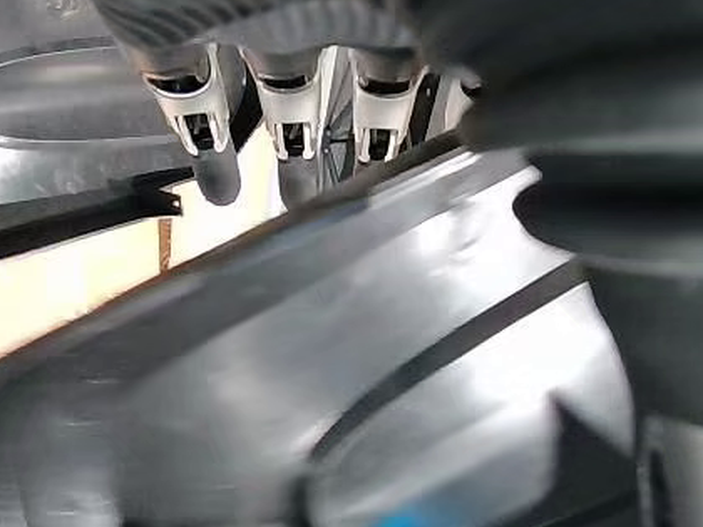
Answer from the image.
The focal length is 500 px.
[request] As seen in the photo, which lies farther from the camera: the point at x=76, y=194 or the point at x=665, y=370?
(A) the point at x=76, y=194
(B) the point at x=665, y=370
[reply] A
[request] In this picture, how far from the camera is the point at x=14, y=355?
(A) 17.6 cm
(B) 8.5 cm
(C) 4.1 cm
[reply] B
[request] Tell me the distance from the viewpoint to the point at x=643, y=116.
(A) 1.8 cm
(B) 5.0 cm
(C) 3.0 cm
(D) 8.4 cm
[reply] B
